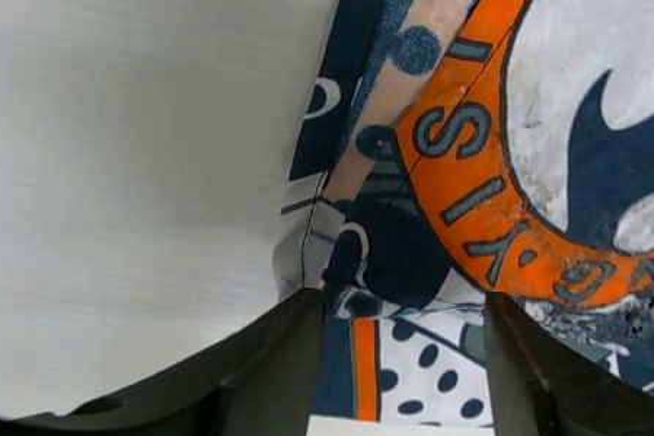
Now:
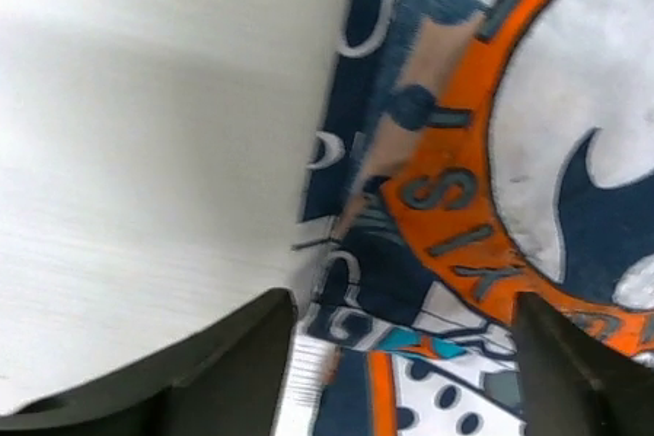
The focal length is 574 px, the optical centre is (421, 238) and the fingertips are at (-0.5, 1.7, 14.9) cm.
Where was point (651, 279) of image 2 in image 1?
[650, 218]
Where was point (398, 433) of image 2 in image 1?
[380, 396]
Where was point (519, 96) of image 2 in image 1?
[539, 35]
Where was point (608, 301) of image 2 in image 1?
[608, 245]
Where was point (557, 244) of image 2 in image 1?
[564, 193]
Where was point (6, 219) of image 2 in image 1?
out of view
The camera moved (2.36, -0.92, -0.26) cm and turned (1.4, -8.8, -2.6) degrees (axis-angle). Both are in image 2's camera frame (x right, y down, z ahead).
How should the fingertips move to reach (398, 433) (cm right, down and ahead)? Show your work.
Same point in image 1: (380, 396)
Lens distortion: small
With the camera's turn undone = (380, 396) rotated by (-1.4, 8.8, 2.6) degrees = (461, 411)
Shift in x = 461 - 398 = 63 px
Pixels from centre = 461 - 421 = 40 px
Depth = (focal length · move right - pixels from centre · move ahead) / shift = (574 · 2.36 - 40 · (-0.26)) / 63 = (1354.64 - (-10.4)) / 63 = 1365.04 / 63 = 21.7 cm
Right of the camera = (x - centre x) · depth / focal length = (398 - 421) · 21.7 / 574 = -0.9 cm
Down from the camera = (y - centre y) · depth / focal length = (433 - 238) · 21.7 / 574 = 7.4 cm
Offset = (right, down, depth) - fingertips = (-0.9, 7.4, 21.7) - (-0.5, 1.7, 14.9) = (-0.4, 5.7, 6.8) cm
Between the fingers? no
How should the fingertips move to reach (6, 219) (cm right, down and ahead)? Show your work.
Same point in image 1: out of view, so can't triangulate
Depth by eye ≈ 16.3 cm
Right of the camera ≈ -12.0 cm
Down from the camera ≈ -0.6 cm
Offset = (right, down, depth) - fingertips = (-12.0, -0.6, 16.3) - (-0.5, 1.7, 14.9) = (-11.5, -2.3, 1.4) cm
Between the fingers? no
